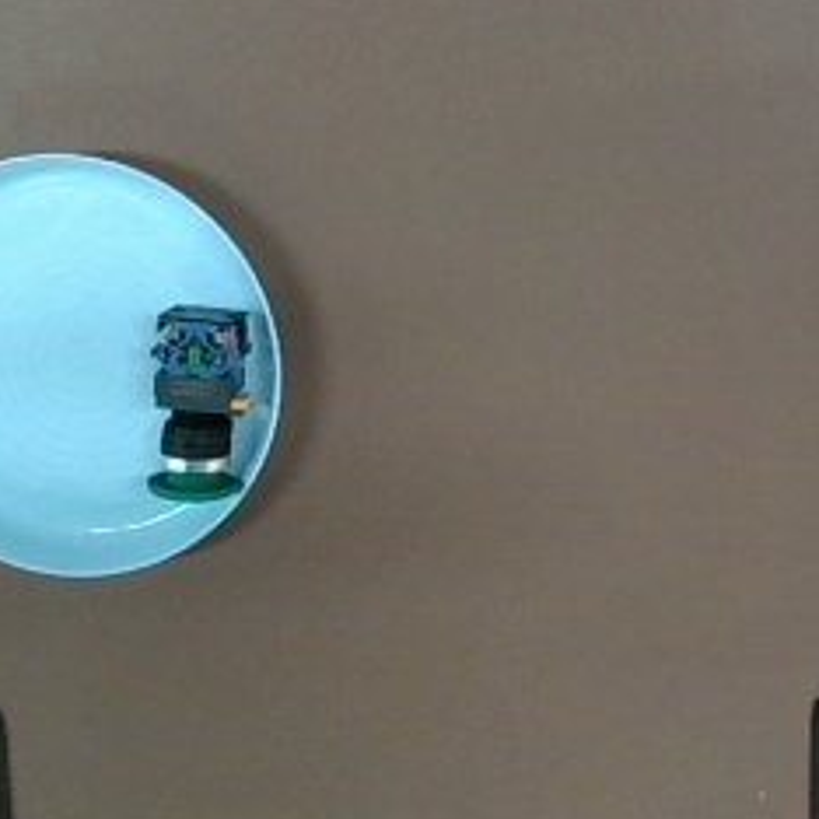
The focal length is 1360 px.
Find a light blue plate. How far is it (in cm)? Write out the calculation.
Pixel: (15, 299)
Edge pixels: (68, 155), (68, 575)
Apparent size = 575 − 155 = 420 px
True size ≈ 18.4 cm
Distance from the camera = focal length × true size ÷ apparent size = 1360 × 18.4 ÷ 420 = 59.6 cm
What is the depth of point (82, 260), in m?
0.586
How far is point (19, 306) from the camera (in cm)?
59.0
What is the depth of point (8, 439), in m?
0.599
